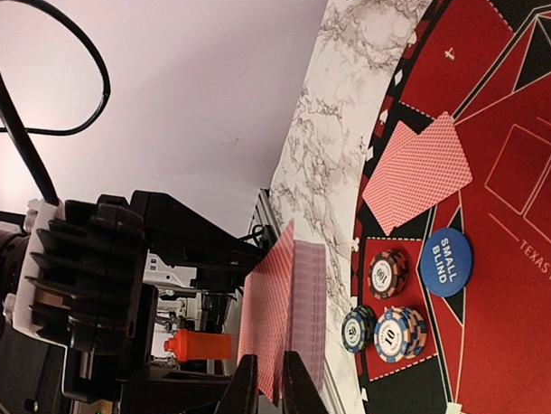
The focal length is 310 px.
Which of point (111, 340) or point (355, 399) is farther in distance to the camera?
point (355, 399)

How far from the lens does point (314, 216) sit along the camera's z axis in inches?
16.60

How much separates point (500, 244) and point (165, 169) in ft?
2.063

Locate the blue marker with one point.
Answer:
(451,262)

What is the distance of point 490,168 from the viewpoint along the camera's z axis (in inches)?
6.69

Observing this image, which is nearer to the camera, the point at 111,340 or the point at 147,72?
the point at 111,340

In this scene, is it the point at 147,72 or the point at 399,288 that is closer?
the point at 399,288

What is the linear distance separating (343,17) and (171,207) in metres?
0.408

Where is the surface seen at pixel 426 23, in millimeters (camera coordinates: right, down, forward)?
(140, -169, 230)

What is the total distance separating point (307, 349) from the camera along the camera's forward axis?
0.358 ft

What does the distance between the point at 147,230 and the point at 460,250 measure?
19.1cm

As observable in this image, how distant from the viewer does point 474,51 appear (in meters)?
0.180

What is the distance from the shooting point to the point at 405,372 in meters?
0.211

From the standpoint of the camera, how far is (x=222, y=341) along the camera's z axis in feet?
2.674

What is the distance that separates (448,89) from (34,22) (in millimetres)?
679

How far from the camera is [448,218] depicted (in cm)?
20.2

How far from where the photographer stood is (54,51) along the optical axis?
44.6cm

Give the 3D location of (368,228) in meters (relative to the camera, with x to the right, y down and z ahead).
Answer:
(0.092, 0.021, 0.297)
